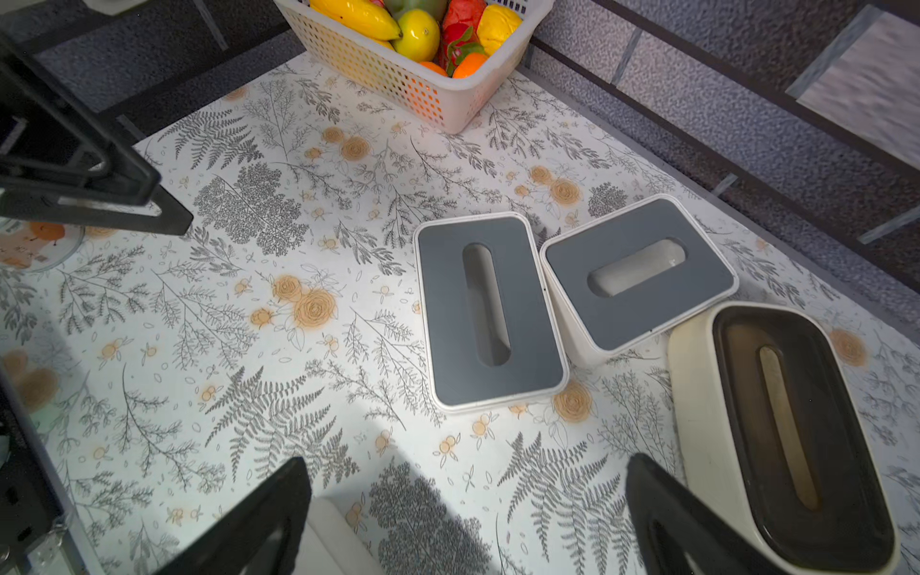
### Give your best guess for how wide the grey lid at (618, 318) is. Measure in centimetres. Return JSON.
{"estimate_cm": 12.0}

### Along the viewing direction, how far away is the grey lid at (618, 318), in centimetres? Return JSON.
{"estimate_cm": 31.0}

